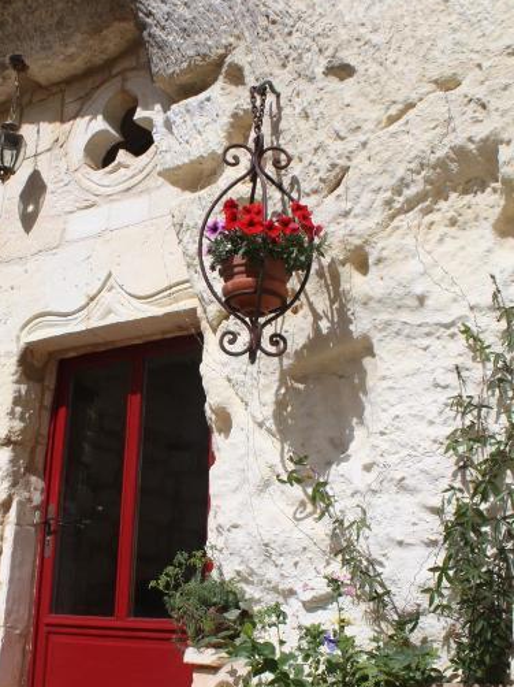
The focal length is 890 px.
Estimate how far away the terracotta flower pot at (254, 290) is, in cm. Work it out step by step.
Opposite edges: (221, 289), (289, 289)
Actual span ≈ 25.7 cm
Span in pixels = 289 − 221 = 68 px
Distance from the camera = focal length × actual span ÷ span in pixels = 890 × 25.7 ÷ 68 = 336.4 cm
